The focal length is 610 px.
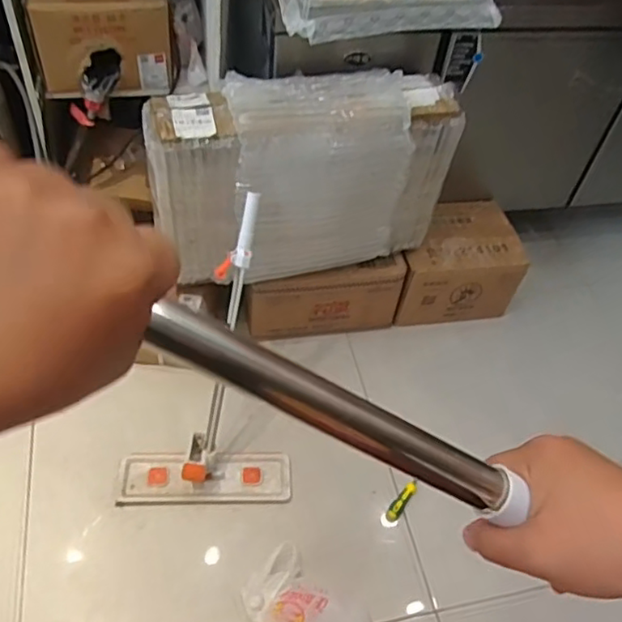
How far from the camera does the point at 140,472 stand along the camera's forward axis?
135.1 cm

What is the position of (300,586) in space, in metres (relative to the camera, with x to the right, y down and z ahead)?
(-0.020, 0.549, 1.220)

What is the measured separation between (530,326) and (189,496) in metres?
1.07

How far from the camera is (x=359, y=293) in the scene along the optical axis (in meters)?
1.55

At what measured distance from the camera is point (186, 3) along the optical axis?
4.484ft

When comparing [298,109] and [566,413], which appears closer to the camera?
[298,109]

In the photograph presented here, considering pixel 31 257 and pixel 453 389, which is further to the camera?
pixel 453 389

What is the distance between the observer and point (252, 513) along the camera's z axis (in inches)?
50.47

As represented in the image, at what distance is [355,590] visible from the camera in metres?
1.21

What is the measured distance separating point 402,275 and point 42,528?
0.99 metres

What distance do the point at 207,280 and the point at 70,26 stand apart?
1.911 ft

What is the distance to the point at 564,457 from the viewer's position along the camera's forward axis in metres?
0.30

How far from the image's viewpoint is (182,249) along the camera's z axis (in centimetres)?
130.5

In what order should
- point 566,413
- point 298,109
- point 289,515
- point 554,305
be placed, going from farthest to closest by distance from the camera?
point 554,305
point 566,413
point 289,515
point 298,109

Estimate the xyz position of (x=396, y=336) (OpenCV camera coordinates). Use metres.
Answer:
(0.247, 0.074, 1.776)

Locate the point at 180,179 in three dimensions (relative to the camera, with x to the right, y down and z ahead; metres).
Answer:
(-0.249, -0.251, 1.167)

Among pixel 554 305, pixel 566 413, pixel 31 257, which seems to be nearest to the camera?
pixel 31 257

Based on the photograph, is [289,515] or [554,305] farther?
[554,305]

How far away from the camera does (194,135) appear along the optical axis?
1115 millimetres

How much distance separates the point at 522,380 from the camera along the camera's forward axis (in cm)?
167.3

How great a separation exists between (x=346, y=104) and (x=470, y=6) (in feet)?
1.03

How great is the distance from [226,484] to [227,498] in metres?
0.05

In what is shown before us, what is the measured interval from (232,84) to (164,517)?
0.89 m
